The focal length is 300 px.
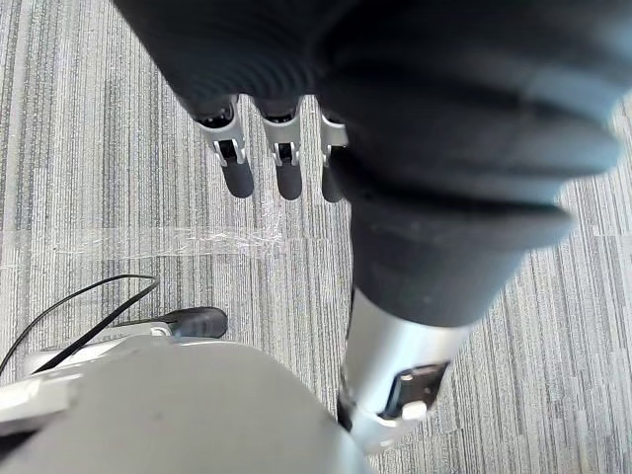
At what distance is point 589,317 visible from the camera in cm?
96.3

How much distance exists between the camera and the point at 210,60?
0.257 ft

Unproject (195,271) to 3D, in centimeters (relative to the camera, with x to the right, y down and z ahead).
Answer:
(-24.5, 4.8, 56.5)

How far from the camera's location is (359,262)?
0.257 feet

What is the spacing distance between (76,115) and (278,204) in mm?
388

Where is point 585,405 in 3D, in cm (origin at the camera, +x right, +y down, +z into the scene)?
(77.7, 47.9, 90.2)

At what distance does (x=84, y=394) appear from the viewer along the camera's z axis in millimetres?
90

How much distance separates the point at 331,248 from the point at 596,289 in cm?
95.5

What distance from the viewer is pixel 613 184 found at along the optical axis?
3.713ft

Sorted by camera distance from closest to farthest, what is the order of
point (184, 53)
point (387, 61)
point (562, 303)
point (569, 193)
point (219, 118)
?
1. point (387, 61)
2. point (184, 53)
3. point (219, 118)
4. point (562, 303)
5. point (569, 193)

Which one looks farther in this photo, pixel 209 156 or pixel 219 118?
pixel 209 156

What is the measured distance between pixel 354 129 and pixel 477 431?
901 millimetres

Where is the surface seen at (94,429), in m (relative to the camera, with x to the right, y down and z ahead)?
(-0.063, 0.050, 0.082)

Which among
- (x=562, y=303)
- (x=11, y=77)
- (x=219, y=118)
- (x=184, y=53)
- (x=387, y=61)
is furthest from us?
(x=562, y=303)

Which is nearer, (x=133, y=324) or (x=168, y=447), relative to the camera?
(x=168, y=447)

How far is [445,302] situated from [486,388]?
2.818ft

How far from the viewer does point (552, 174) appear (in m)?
0.06

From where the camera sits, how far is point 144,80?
0.58 metres

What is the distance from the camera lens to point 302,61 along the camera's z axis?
0.07 metres

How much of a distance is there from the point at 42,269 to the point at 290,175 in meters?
0.53

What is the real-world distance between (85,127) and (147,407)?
642 millimetres

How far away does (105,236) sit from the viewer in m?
0.53

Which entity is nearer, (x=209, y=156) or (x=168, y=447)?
(x=168, y=447)
